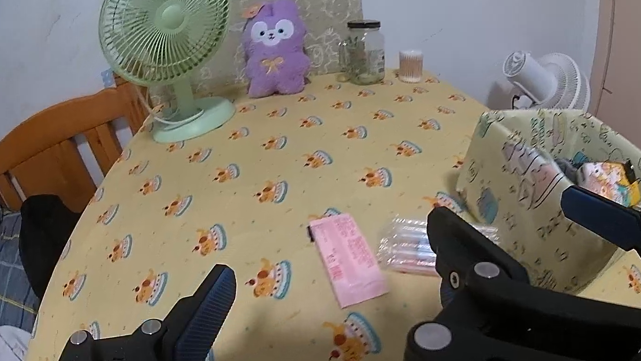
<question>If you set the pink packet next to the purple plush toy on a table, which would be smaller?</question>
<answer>The pink packet</answer>
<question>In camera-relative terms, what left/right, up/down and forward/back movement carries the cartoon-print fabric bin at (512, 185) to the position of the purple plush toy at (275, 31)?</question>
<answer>26.3 cm to the left, 32.5 cm up, 32.8 cm forward</answer>
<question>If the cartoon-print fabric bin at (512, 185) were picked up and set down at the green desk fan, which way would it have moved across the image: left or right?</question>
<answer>Left</answer>
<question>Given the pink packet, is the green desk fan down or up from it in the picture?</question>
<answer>Up</answer>
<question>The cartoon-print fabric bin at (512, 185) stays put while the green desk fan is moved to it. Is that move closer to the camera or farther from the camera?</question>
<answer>Closer</answer>
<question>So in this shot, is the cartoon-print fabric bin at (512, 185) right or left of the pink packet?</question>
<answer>Right</answer>
